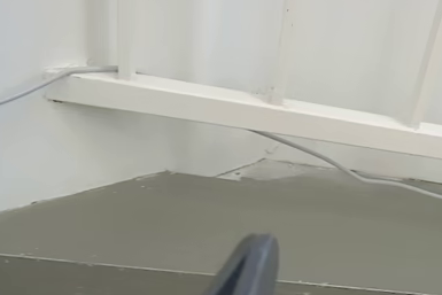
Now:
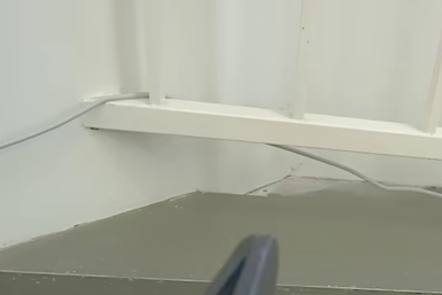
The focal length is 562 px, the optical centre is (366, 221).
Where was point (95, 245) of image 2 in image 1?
[54, 225]
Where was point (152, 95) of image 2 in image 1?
[121, 70]
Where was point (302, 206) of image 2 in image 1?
[276, 193]
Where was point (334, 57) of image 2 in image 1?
[318, 40]
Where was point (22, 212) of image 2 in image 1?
out of view
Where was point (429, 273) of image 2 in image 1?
[404, 272]
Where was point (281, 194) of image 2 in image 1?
[255, 179]
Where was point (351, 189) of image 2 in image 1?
[328, 178]
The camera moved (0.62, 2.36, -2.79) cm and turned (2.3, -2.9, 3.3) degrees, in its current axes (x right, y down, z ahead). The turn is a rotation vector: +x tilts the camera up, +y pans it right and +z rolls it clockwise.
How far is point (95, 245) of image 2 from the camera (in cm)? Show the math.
Match in image 1: (54, 225)
Lens distortion: small
Without the rotation = (54, 225) rotated by (-2.3, 2.9, -3.3) degrees = (91, 264)
Parallax in y = 264 - 245 = 19 px
Pixels from centre = 264 - 221 = 43 px
Depth = (focal length * move down - pixels from centre * move ahead) / parallax = (562 * 2.36 - 43 * (-2.79)) / 19 = (1326.32 - (-119.97)) / 19 = 1446.29 / 19 = 76.1 cm
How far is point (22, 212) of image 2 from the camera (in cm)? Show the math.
Match in image 1: out of view, so can't triangulate
Depth ~ 71.5 cm
